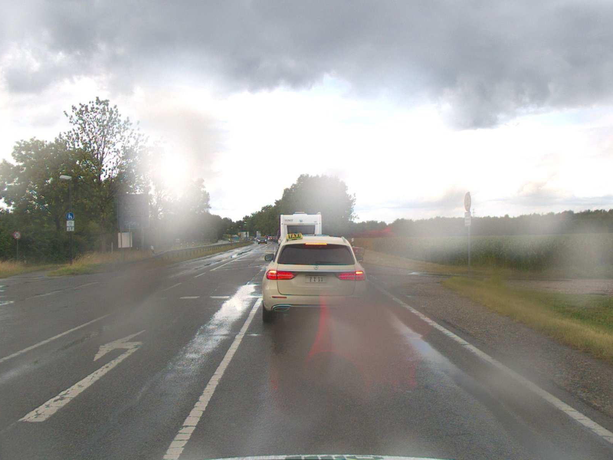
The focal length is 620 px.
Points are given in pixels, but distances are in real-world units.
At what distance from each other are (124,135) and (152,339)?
42.2 m

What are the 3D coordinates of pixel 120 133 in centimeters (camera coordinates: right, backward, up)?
(-1435, -4763, 709)

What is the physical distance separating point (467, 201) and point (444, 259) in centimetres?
2398

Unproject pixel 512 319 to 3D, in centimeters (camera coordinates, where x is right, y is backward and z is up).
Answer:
(397, -1197, -165)

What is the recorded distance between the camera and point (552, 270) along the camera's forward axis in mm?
29241

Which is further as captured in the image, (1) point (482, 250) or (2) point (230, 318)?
(1) point (482, 250)

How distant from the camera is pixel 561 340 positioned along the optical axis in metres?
9.64

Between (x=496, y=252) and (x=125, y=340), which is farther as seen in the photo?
(x=496, y=252)

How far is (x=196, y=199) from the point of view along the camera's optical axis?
68.2m

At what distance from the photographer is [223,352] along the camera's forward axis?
7831 mm

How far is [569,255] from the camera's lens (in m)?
30.5

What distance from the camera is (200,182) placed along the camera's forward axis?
65.3 meters

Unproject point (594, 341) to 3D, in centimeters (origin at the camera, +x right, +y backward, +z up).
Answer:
(417, -901, -154)

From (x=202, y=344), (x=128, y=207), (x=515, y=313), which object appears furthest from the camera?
(x=128, y=207)

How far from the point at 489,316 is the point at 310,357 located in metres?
4.39

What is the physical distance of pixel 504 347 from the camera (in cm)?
859

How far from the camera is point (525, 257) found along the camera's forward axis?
29.8m

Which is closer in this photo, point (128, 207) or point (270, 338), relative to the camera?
point (270, 338)

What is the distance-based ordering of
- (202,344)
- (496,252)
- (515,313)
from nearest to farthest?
1. (202,344)
2. (515,313)
3. (496,252)

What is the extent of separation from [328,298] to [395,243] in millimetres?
54388

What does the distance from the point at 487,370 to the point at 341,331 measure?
127 inches

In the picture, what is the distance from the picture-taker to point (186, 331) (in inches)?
385

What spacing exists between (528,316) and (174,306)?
23.6 feet
